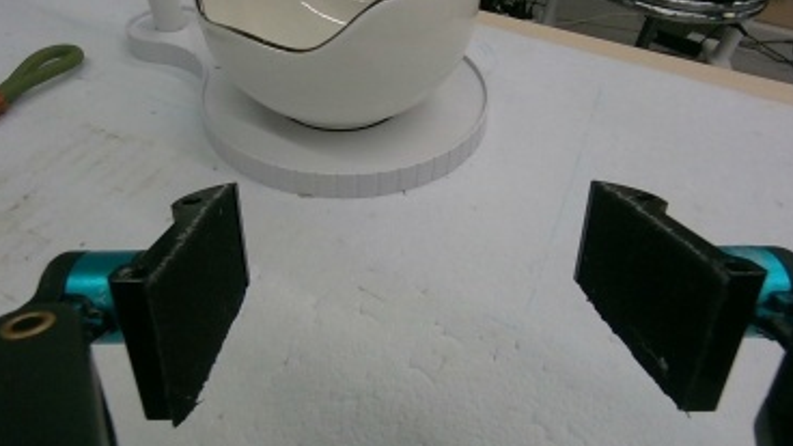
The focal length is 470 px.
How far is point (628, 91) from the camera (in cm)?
30.5
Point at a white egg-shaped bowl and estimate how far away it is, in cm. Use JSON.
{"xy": [339, 48], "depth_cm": 18.2}
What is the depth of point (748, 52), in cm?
174.7
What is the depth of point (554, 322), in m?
0.19
